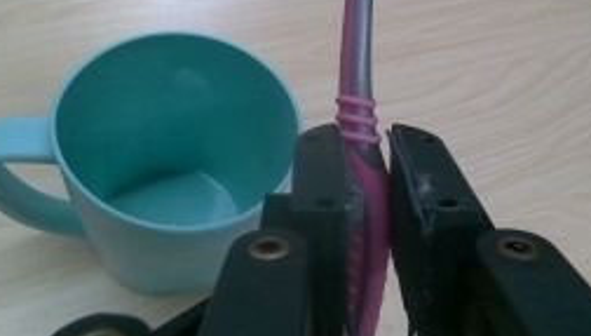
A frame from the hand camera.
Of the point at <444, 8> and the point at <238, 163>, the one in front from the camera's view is the point at <238, 163>.
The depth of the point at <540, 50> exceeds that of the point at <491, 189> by 9 cm.
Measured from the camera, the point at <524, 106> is 38 cm away.
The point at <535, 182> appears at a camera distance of 35 cm.
